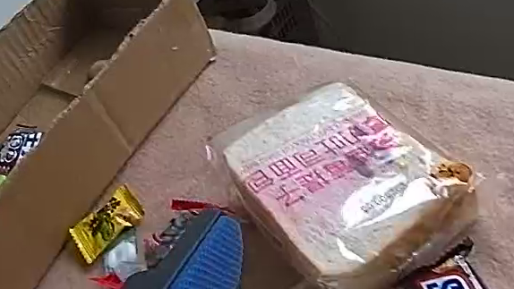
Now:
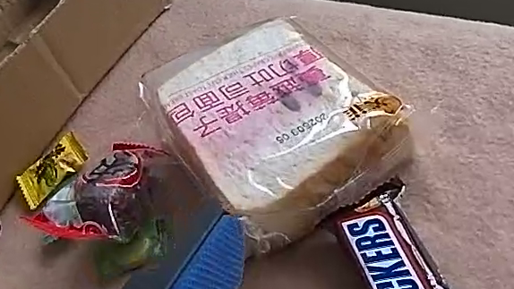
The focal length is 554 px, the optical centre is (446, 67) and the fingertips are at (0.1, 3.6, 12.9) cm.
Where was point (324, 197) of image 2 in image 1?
[404, 260]
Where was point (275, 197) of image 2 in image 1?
[361, 262]
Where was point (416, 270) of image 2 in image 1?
out of view
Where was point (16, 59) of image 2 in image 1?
[72, 114]
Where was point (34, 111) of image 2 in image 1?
[87, 164]
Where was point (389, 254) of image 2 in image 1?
out of view
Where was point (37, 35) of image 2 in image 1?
[90, 90]
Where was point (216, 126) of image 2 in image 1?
[298, 195]
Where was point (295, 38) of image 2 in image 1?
[358, 103]
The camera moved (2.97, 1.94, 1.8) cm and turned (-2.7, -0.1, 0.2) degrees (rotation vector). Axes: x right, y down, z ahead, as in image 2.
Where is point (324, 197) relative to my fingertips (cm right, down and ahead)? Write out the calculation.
Same point in image 1: (404, 260)
Lens distortion: small
Without the rotation = (404, 260) rotated by (2.7, 0.1, -0.2) degrees = (406, 231)
Disparity in x = 406 - 324 = 82 px
Pixels from centre = 406 - 446 = -40 px
Depth = (focal length * move right - pixels from centre * move ahead) / disparity = (554 * 2.97 - (-40) * 1.8) / 82 = (1645.38 - (-72)) / 82 = 1717.38 / 82 = 20.9 cm
Right of the camera ~ -4.8 cm
Down from the camera ~ 5.1 cm
From the fingertips = (right, down, depth) - fingertips = (-4.8, 5.1, 20.9) - (0.1, 3.6, 12.9) = (-4.9, 1.5, 8.0) cm
Is that point where the fingertips would close? no
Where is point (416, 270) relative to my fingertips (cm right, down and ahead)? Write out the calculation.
Same point in image 1: out of view, so can't triangulate
Depth ~ 18.3 cm
Right of the camera ~ -1.0 cm
Down from the camera ~ 7.1 cm
From the fingertips = (right, down, depth) - fingertips = (-1.0, 7.1, 18.3) - (0.1, 3.6, 12.9) = (-1.1, 3.5, 5.4) cm
Is that point where the fingertips would close? no
